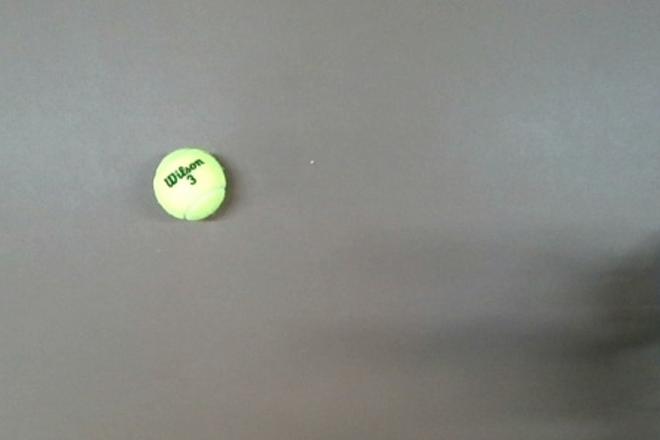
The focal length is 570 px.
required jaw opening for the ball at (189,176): 0.066 m
